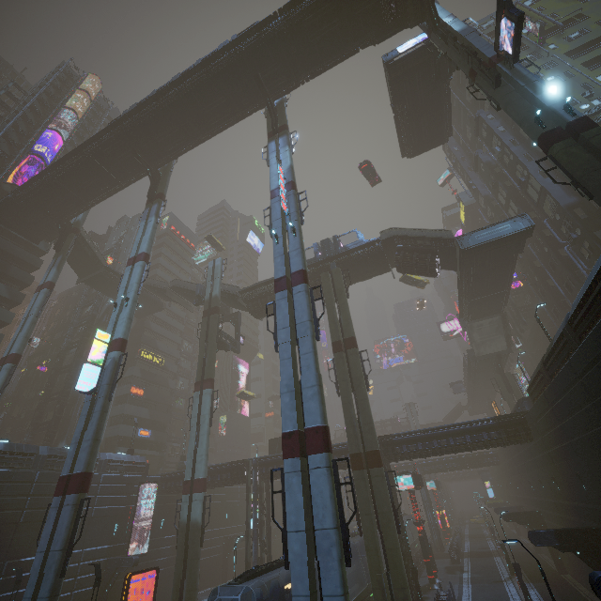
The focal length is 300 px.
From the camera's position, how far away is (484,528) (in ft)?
219

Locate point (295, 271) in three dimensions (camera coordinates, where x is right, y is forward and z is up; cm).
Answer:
(-32, 1838, 175)

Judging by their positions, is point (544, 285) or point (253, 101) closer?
point (253, 101)

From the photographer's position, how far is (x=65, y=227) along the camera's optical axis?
3906 centimetres

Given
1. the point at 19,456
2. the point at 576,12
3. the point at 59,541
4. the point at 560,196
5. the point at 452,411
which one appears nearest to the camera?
the point at 59,541

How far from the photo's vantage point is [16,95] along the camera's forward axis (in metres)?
76.2

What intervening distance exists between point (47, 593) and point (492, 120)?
55.7 meters

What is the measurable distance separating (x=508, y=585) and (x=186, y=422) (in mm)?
50026

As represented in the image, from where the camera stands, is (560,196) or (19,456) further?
(560,196)

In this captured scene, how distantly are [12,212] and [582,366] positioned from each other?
5652cm

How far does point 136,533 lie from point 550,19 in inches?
2948

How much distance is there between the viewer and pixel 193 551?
77.0 feet

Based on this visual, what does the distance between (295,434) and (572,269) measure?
111 feet

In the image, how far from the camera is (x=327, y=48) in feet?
89.2

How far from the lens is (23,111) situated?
4469 cm

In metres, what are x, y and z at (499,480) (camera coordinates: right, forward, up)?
(38.50, 58.25, -34.86)

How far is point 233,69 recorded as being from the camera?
1096 inches

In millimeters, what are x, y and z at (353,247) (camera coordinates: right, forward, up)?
(5893, 33375, 5893)

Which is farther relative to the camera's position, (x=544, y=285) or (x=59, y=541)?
(x=544, y=285)

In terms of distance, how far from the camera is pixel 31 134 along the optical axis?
47.3m

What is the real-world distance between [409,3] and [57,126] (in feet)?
192

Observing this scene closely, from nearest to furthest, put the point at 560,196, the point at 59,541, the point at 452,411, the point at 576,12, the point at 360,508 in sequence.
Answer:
the point at 59,541, the point at 360,508, the point at 560,196, the point at 576,12, the point at 452,411

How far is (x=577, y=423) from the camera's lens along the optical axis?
1540 cm
